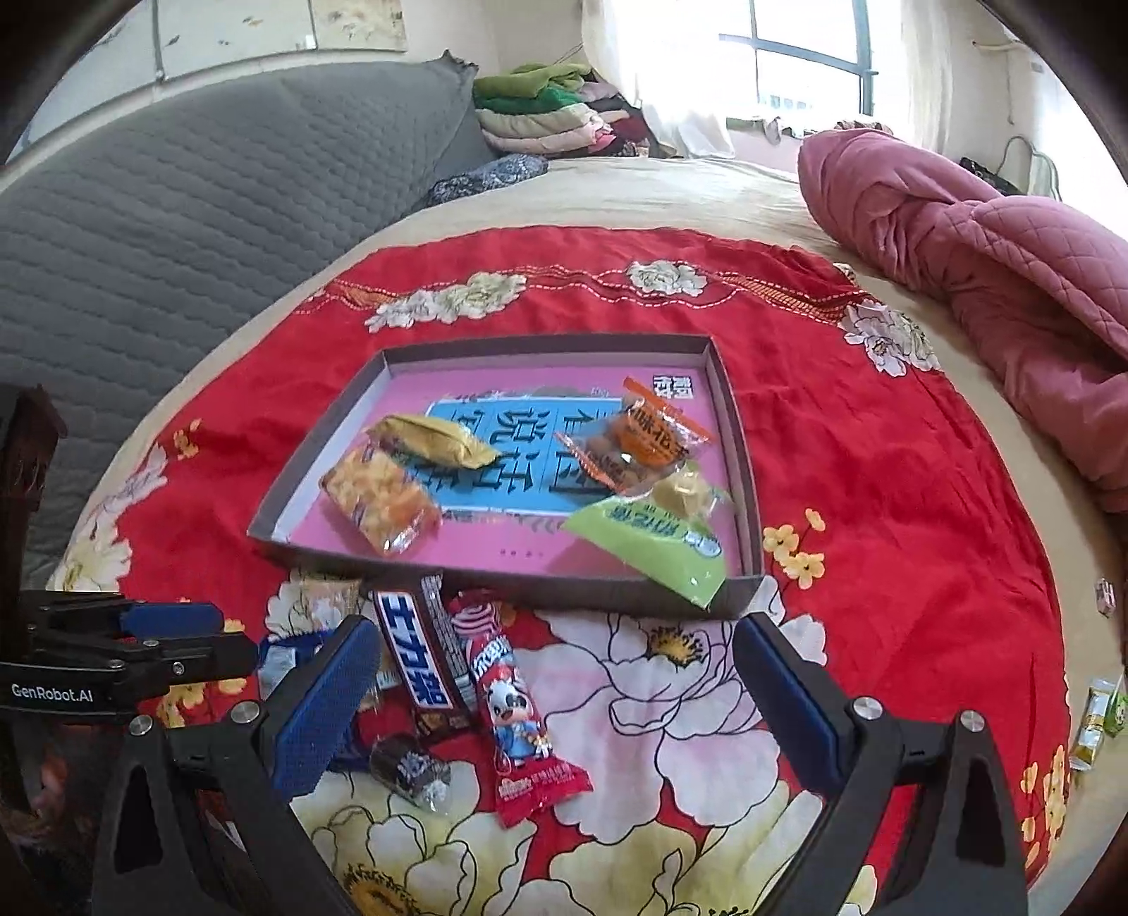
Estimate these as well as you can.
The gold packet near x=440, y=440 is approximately 3 cm in width.
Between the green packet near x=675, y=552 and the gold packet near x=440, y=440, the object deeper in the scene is the gold packet.
